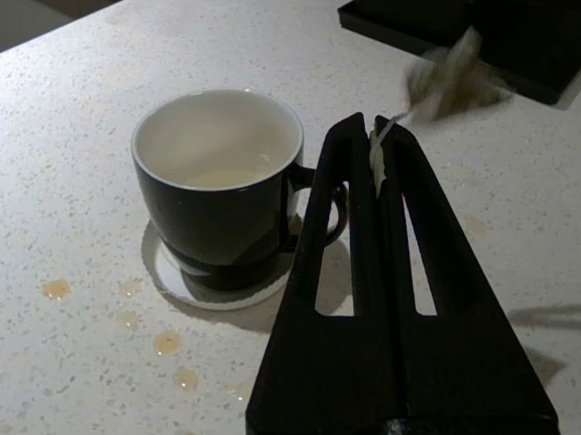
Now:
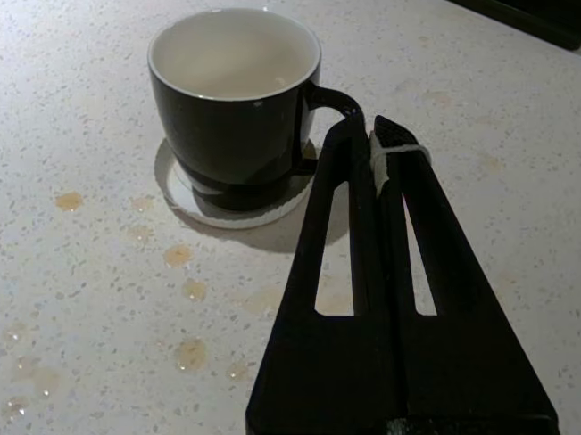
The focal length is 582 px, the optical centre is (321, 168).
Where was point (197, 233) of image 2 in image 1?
[187, 316]
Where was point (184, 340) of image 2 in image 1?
[177, 433]
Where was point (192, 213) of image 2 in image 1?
[181, 297]
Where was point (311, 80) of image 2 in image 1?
[296, 161]
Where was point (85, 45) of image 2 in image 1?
[69, 122]
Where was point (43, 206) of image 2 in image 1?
[29, 295]
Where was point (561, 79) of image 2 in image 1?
[542, 135]
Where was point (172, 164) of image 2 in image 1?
[159, 246]
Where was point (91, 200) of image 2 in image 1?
[78, 286]
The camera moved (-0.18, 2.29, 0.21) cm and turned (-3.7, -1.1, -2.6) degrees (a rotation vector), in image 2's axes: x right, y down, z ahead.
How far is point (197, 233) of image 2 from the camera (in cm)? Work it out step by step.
Same point in image 1: (187, 316)
Lens distortion: small
Corrected for the turn = (187, 316) rotated by (3.7, 1.1, 2.6) degrees = (195, 270)
Shift in y = 270 − 233 = 37 px
Pixels from centre = 270 − 168 = 102 px
Depth = (focal length × move down − pixels from centre × move ahead) / shift = (582 × 2.29 − 102 × 0.21) / 37 = (1332.78 − 21.42) / 37 = 1311.36 / 37 = 35.4 cm
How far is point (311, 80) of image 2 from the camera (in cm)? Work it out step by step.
Same point in image 1: (296, 161)
Lens distortion: small
Corrected for the turn = (296, 161) rotated by (3.7, 1.1, 2.6) degrees = (308, 122)
Shift in y = 122 − 80 = 42 px
Pixels from centre = 122 − 168 = -46 px
Depth = (focal length × move down − pixels from centre × move ahead) / shift = (582 × 2.29 − (-46) × 0.21) / 42 = (1332.78 − (-9.66)) / 42 = 1342.44 / 42 = 32.0 cm
